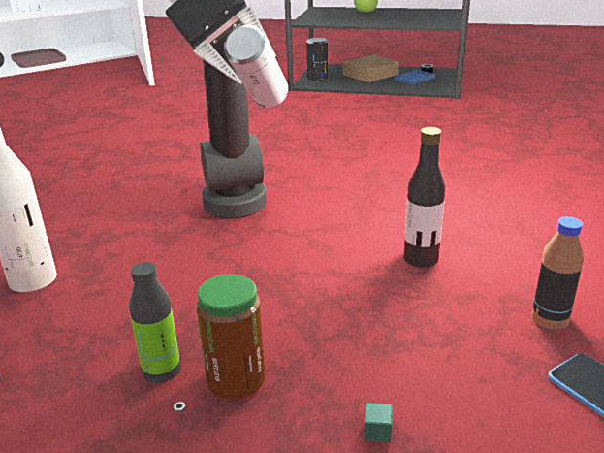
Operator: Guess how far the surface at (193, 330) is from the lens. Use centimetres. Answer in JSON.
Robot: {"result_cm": 90.6}
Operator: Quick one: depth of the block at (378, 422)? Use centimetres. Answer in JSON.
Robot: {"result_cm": 70.3}
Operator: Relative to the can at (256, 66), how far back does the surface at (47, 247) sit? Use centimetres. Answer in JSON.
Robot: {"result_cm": 24.3}
